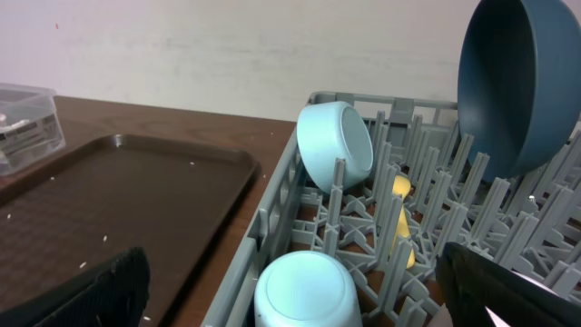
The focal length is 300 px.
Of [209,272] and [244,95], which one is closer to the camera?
[209,272]

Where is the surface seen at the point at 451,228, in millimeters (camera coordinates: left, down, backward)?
(-146, 59, -260)

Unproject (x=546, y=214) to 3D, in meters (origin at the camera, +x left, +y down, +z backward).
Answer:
(-0.259, 0.053, -0.292)

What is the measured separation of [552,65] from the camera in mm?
226

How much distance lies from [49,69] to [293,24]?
2.034 feet

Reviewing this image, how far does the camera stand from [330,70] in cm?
56.5

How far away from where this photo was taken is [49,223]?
341 mm

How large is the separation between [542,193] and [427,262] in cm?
24.7

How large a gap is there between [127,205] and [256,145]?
0.232m

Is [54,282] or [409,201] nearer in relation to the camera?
[54,282]

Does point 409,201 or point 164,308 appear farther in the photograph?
point 409,201

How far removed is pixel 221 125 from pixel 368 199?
1.139 ft

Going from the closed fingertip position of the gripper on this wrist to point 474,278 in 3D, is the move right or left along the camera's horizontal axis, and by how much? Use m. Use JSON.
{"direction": "right", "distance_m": 0.050}

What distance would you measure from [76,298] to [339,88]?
562 millimetres

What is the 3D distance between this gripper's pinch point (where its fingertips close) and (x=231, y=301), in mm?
83

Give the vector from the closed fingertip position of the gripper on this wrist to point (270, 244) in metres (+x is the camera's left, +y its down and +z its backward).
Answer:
(0.014, 0.034, -0.151)

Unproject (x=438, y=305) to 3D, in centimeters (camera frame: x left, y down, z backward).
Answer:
(-13.0, 12.4, -25.3)

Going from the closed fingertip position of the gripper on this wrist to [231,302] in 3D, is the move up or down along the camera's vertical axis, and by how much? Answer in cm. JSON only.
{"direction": "down", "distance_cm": 4.2}

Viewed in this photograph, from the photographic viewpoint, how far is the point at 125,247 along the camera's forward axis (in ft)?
1.028

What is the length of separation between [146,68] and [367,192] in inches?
21.72

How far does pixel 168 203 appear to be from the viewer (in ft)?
1.243

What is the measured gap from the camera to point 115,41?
2.096 feet

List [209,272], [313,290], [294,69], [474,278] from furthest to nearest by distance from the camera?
[294,69] > [209,272] > [313,290] > [474,278]

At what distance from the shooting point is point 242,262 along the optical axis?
0.596 feet

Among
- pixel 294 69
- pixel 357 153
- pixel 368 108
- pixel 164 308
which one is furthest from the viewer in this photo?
pixel 294 69

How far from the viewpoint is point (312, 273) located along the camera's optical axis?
16.9 cm

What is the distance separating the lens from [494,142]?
369mm
